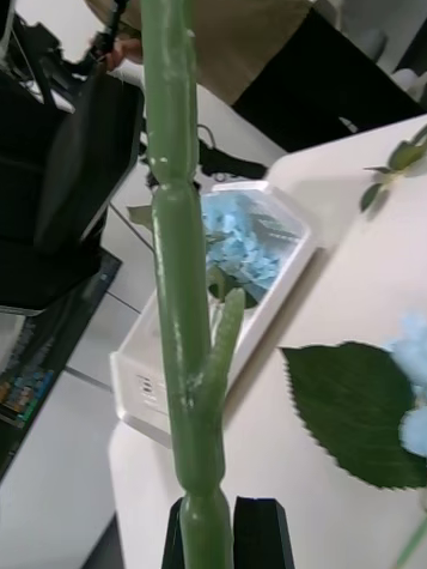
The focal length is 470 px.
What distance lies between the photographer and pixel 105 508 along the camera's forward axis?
2.600 metres

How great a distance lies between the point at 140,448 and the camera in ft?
2.746

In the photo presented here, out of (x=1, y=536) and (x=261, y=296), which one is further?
(x=1, y=536)

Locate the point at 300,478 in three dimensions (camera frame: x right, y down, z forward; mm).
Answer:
(82, 183, 443)

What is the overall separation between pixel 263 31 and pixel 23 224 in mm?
1118

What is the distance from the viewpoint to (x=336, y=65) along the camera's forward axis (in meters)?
1.110

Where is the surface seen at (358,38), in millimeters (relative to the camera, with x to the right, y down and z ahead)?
(559, -947, 1784)

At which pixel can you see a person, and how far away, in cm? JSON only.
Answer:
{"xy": [238, 2], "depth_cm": 105.0}

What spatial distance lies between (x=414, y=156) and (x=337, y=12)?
1593 mm

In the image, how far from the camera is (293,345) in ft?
1.888

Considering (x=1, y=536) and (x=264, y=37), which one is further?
(x=1, y=536)

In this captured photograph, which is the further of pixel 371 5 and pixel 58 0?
pixel 371 5

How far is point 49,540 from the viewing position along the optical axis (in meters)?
2.538

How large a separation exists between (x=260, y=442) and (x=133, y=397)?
0.233 m

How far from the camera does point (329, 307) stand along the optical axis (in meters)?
0.552

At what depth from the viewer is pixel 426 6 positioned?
2.442 metres

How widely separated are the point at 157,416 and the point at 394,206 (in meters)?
0.411

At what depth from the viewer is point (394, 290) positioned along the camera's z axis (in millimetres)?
467
